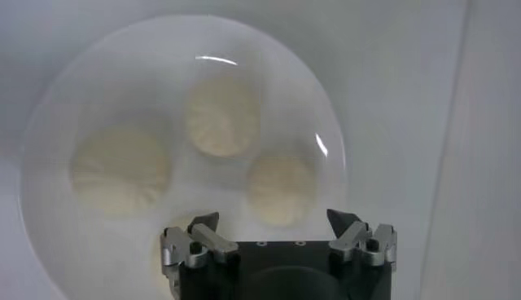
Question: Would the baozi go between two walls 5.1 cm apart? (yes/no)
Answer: no

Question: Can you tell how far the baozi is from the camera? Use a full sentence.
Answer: In this image, the depth of the baozi is roughly 31.1 cm.

